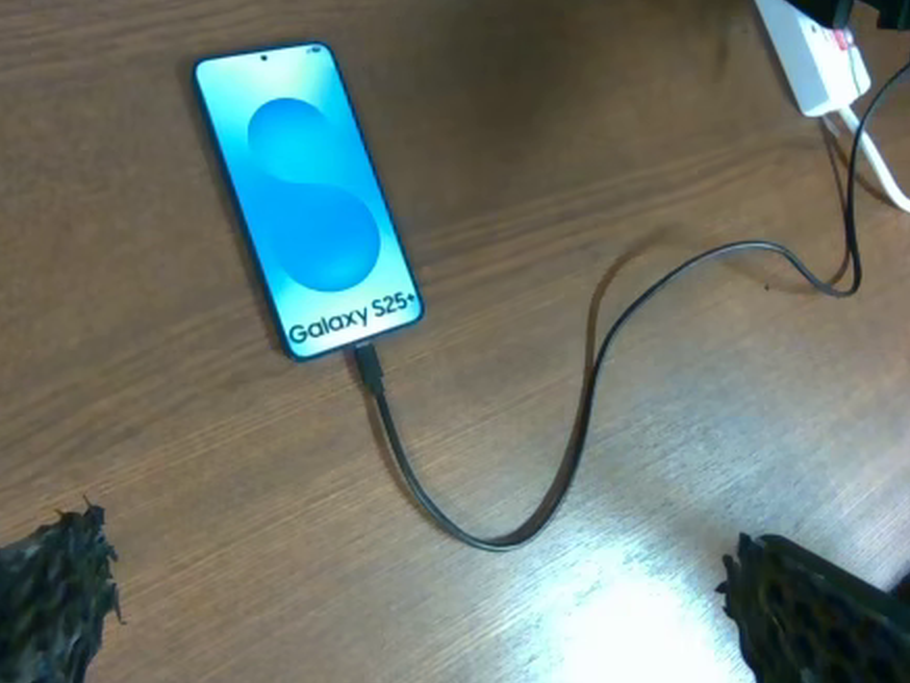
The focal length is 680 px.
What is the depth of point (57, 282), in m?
0.301
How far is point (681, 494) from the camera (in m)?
0.410
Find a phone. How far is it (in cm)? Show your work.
Location: (332, 261)
Endpoints: (260, 50), (359, 342)
Size in the image = sqrt((359 - 260)^2 + (342 - 50)^2) = 308 px
Physical size ≈ 15.9 cm
Distance = focal length * physical size / size in the image = 680 * 15.9 / 308 = 35.1 cm
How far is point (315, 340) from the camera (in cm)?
33.3
